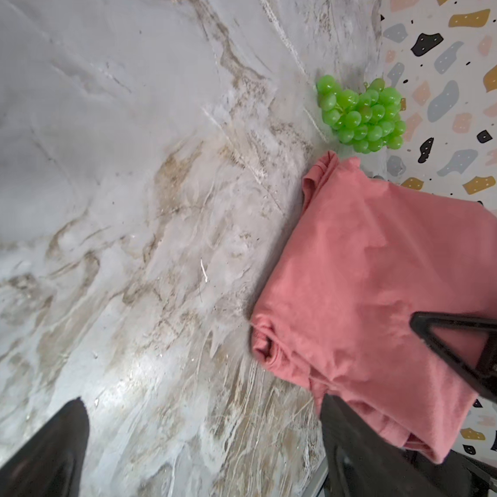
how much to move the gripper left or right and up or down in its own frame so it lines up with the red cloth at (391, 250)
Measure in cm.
right 19.1 centimeters, then down 4.8 centimeters
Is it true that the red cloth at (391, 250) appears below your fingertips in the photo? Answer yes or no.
no
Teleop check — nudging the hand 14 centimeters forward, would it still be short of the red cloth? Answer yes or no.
yes
